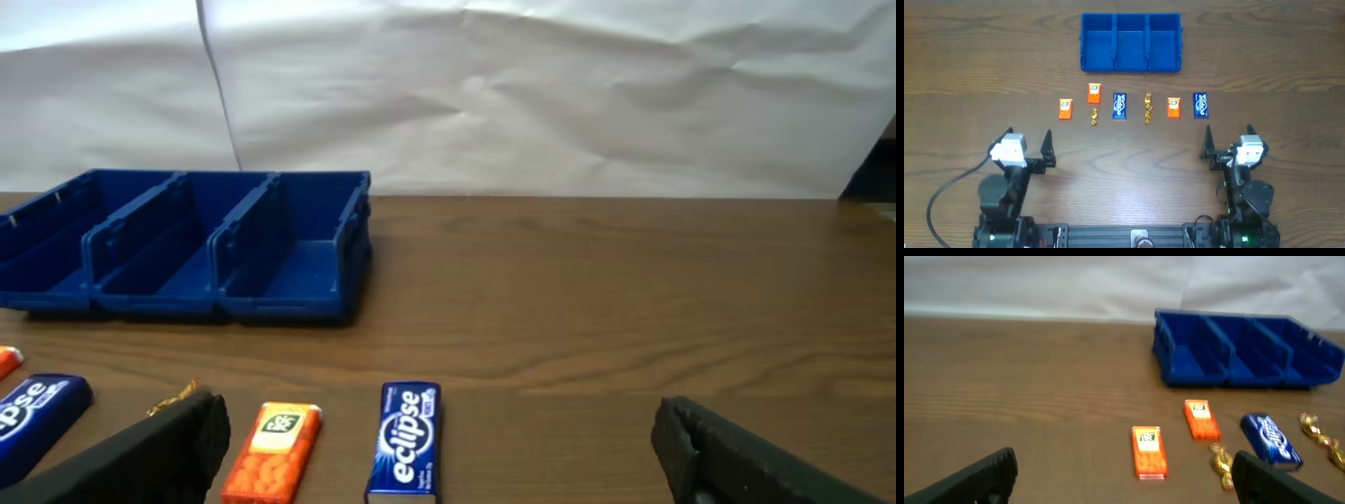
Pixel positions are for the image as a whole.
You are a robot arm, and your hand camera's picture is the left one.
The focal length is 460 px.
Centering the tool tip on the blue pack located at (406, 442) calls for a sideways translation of 24 millimetres left.
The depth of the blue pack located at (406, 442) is 258 millimetres.
